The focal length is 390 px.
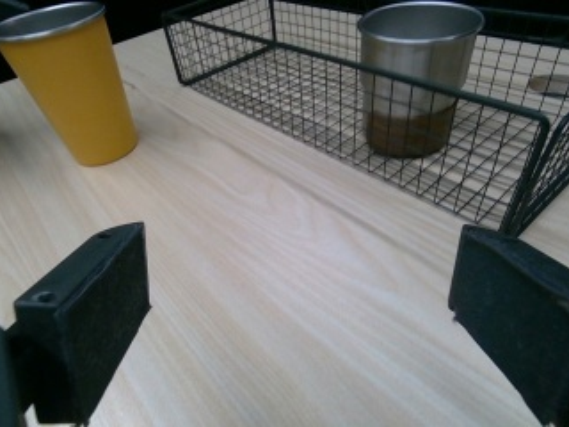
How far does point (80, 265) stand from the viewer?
0.229 feet

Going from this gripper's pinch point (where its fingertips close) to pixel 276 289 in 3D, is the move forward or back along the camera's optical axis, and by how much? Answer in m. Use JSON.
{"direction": "forward", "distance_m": 0.102}

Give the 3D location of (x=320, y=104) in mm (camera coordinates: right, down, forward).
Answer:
(34, -104, 370)

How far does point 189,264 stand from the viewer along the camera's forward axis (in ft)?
0.77

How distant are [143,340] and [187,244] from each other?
0.07 meters

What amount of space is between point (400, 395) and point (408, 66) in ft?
0.61

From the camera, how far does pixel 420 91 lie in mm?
252

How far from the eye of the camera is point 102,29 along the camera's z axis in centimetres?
27.5

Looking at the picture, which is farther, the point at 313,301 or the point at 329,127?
the point at 329,127

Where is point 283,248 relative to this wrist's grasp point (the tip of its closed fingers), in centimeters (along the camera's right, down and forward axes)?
(-0.3, 1.5, 12.5)

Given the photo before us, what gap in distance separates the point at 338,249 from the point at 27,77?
25.0cm

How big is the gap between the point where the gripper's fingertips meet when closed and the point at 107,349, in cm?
5.7

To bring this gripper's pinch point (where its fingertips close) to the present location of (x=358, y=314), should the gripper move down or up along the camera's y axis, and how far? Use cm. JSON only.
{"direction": "down", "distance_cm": 4.5}

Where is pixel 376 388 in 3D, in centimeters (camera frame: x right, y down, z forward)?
(4.0, 7.6, 17.0)

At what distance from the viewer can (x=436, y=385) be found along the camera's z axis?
0.17 metres

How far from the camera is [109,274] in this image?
0.237ft

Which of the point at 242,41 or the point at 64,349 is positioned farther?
the point at 242,41

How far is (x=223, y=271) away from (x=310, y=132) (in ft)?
0.52

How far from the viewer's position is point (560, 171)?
262 millimetres

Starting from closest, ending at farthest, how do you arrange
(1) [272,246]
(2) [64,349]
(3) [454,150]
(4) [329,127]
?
(2) [64,349] → (1) [272,246] → (3) [454,150] → (4) [329,127]

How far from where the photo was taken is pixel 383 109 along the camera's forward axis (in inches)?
10.71

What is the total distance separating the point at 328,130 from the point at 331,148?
27 millimetres

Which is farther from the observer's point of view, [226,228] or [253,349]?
[226,228]

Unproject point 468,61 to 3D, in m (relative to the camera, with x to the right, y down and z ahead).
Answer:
(0.116, -0.096, 0.251)

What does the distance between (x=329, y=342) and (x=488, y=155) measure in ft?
0.62

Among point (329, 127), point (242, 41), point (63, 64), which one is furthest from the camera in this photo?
point (242, 41)

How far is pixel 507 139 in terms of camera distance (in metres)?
0.30
